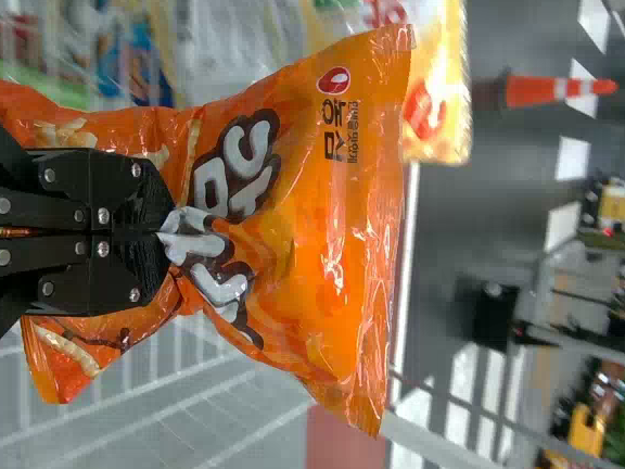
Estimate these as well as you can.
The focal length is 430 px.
[request] Is it the case that the spot at pixel (130, 32) lies farther from the camera than the spot at pixel (209, 49)?
[reply] Yes
[request] Which of the spot at pixel (305, 51) or the spot at pixel (77, 89) is the shorter distance from the camera?
[reply] spot at pixel (305, 51)
[request] Please give distance of the spot at pixel (245, 49) from the spot at pixel (124, 25). I need it in cm.
[reply] 21.1
[request] Tell me the distance from the viewpoint to the spot at pixel (104, 4). I need it in cm.
[reply] 42.9
[request] How long would a straight line from the spot at pixel (209, 49) to the spot at pixel (130, 32) be? I need it in cm.
[reply] 18.3
